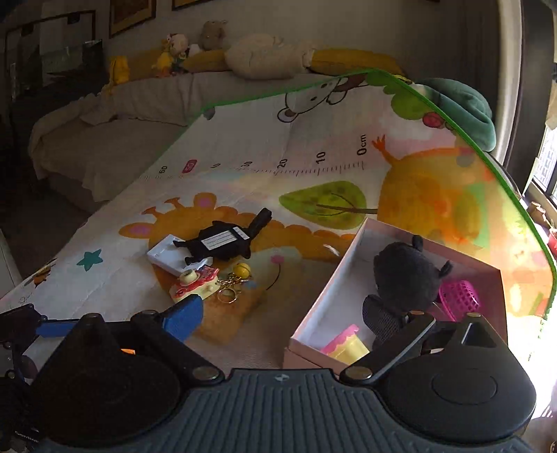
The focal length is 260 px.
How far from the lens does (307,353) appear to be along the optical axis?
0.17 meters

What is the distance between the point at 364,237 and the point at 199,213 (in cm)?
26.1

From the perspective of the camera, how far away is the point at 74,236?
1.923ft

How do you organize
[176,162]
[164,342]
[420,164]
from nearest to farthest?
[164,342]
[420,164]
[176,162]

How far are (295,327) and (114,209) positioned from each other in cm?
65.9

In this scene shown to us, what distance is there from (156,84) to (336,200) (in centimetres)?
148.8

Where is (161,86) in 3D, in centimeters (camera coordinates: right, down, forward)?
(-73.6, -90.3, 127.7)

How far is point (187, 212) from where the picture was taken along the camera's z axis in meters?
0.41

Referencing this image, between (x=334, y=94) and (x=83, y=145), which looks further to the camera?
(x=83, y=145)

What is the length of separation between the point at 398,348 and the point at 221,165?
0.68 m

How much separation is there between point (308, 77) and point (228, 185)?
2.423 ft

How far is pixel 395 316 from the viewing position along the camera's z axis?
10.3cm

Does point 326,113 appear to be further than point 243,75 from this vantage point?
No

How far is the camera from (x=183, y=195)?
453 mm

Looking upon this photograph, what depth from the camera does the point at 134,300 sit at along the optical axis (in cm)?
26.9

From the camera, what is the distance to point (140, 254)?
325mm

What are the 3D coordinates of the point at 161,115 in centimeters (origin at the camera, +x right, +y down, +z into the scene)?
(-73.4, -72.6, 134.6)

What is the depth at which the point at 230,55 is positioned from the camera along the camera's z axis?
941mm

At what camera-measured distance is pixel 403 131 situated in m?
0.42

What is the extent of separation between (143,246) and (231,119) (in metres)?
0.55

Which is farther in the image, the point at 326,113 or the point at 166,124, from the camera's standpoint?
the point at 166,124

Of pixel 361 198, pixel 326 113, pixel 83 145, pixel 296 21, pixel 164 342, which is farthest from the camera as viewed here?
pixel 83 145

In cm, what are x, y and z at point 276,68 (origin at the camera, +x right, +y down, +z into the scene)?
(-2.2, -67.9, 91.2)
